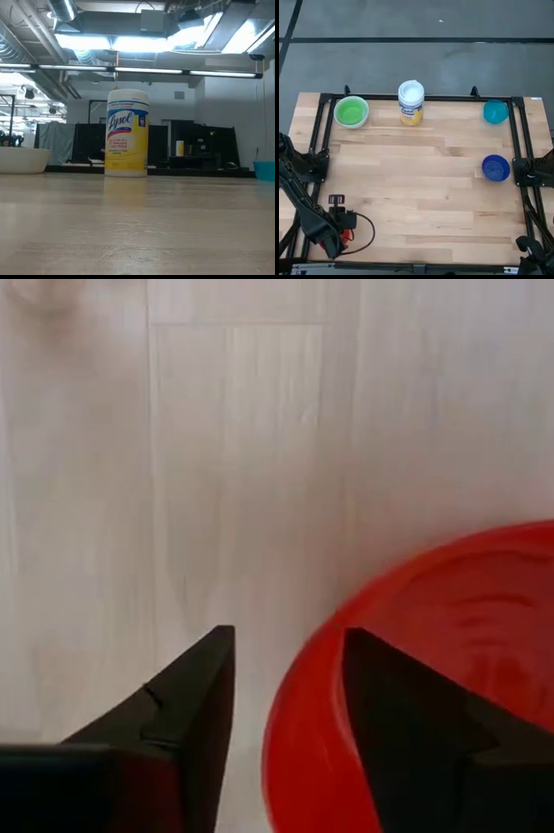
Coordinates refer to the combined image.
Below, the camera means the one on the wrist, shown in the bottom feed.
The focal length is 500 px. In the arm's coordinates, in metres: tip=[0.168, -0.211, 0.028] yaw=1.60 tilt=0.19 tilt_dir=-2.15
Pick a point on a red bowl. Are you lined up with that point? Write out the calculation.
Red bowl: at (514, 662)
Going straight down, the gripper lands at: (297, 591)
Error right in the image ≈ 0.063 m
Error up in the image ≈ -0.019 m
Image right, in the arm's axes = (cos(yaw), sin(yaw)) = (cos(1.60), sin(1.60)) = (-0.029, 1.000)
Image up, in the arm's axes = (-sin(yaw), cos(yaw)) = (-1.000, -0.029)
Move = error right × image right + error up × image up = 0.063 × (-0.029, 1.000) + (-0.019) × (-1.000, -0.029) = (0.017, 0.064) m
Target = tip + move = (0.168, -0.211) + (0.017, 0.064) = (0.185, -0.147) m
Distance to move = √(0.017² + 0.064²) = 0.066 m
Lined up (within 0.02 m)? 0.066 ≥ 0.02, so no
